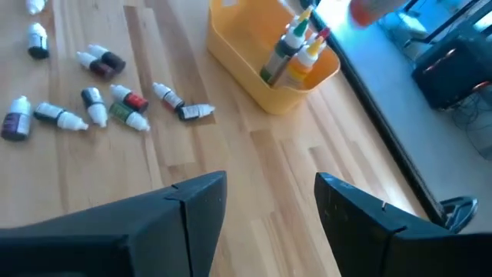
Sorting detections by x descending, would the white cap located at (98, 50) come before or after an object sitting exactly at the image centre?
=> after
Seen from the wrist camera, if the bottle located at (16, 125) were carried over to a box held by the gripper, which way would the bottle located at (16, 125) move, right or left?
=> right
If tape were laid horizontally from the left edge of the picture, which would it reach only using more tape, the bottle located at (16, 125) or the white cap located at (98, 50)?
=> the white cap
